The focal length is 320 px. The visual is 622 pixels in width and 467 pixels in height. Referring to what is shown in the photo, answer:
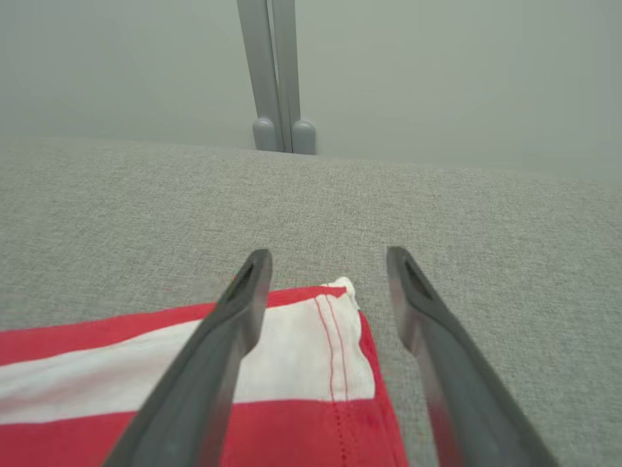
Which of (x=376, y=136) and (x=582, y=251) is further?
(x=376, y=136)

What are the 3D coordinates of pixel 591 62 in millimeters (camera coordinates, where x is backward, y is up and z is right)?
(-386, 219, 359)

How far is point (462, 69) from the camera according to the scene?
16.69 inches

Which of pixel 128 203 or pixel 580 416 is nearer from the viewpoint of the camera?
pixel 580 416

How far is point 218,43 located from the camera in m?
0.454

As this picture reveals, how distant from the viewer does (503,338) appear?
0.478 ft

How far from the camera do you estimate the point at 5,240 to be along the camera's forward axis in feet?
0.624

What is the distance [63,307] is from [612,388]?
10.12 inches

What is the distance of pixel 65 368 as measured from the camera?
12.5 cm

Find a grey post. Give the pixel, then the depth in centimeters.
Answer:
(269,78), 48.2 centimeters

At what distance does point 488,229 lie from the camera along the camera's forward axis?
193mm

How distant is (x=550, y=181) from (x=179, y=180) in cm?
27.6

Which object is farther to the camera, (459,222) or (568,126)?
(568,126)

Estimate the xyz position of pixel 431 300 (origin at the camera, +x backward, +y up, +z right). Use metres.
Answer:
(-0.083, -0.017, 0.031)

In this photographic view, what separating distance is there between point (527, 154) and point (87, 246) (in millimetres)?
582

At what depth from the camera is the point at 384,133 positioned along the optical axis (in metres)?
0.515

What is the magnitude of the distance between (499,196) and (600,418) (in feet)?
0.458

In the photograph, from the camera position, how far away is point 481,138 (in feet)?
1.608
